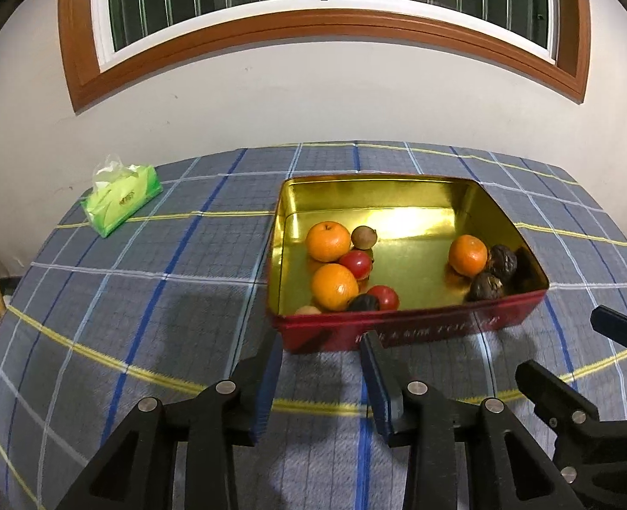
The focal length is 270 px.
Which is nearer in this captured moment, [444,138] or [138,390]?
[138,390]

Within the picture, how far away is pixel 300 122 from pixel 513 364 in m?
0.617

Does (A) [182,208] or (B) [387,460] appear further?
(A) [182,208]

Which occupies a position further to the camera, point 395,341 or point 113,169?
point 113,169

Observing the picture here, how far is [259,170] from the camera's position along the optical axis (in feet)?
1.362

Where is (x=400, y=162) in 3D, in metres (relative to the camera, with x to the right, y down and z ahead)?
(0.146, -0.158, 0.417)

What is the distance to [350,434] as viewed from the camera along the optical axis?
14.8cm

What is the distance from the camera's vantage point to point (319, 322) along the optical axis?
166 mm

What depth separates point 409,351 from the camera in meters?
0.189

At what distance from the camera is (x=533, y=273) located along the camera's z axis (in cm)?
18.2

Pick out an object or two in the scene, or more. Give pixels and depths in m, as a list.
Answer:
- red tin (405, 328): 0.172 m
- brown kiwi (364, 237): 0.255 m
- green tissue pack (122, 198): 0.333 m

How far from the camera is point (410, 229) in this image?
29.0cm

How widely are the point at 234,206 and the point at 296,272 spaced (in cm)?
15.3

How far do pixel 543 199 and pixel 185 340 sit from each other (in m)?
0.582

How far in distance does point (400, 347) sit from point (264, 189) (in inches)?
11.06

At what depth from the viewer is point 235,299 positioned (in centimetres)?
23.6

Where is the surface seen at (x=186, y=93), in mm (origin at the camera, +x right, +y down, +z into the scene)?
(-312, -400, 511)

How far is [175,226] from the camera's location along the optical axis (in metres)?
0.326
